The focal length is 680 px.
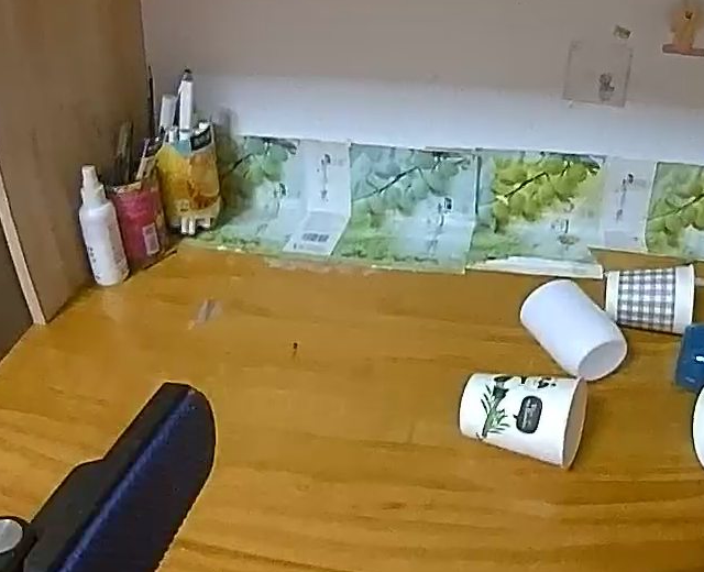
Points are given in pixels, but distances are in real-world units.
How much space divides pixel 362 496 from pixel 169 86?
1.862 ft

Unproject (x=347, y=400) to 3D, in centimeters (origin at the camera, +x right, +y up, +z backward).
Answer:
(-0.6, -9.8, -57.5)

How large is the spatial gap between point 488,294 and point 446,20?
0.298m

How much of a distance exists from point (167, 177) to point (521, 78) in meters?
0.420

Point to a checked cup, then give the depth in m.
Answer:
[650, 298], 0.589 m

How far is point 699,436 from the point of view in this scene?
1.577 ft

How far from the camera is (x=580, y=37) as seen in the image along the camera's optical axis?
0.655 metres

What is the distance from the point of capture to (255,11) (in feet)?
2.399

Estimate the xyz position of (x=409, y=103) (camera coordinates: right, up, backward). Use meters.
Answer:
(0.063, 0.206, -0.747)

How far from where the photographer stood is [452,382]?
0.589 meters

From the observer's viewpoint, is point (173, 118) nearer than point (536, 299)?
No

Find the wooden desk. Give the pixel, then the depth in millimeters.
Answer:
(378, 516), 473 millimeters

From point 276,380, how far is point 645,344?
1.135ft

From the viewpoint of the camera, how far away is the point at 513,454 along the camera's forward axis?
0.510 m

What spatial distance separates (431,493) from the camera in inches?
19.19

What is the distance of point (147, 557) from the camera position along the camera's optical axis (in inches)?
3.71

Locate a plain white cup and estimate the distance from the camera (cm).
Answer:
(571, 329), 56.1 cm

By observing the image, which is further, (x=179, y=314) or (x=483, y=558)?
(x=179, y=314)

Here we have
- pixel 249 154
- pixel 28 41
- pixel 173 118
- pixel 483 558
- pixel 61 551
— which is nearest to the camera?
pixel 61 551

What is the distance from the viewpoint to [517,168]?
0.758 metres
